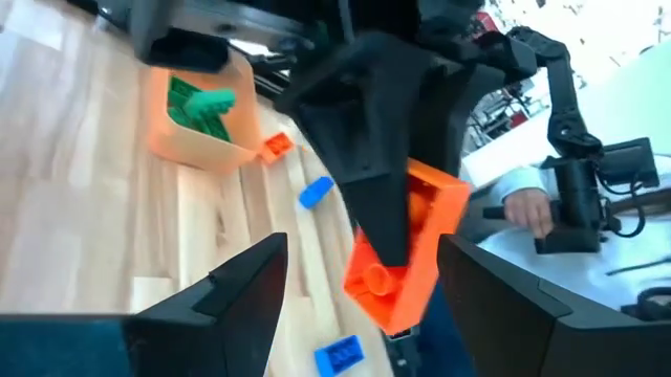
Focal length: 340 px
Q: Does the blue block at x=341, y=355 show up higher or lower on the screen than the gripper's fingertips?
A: lower
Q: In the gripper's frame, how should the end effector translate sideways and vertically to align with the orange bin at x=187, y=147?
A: left: 7.4 inches, down: 1.2 inches
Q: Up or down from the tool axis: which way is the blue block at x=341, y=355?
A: down
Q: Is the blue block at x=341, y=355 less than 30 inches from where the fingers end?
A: yes
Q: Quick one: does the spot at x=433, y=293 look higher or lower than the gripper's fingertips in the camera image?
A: lower
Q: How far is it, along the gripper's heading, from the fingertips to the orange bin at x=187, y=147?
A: approximately 11.5 inches
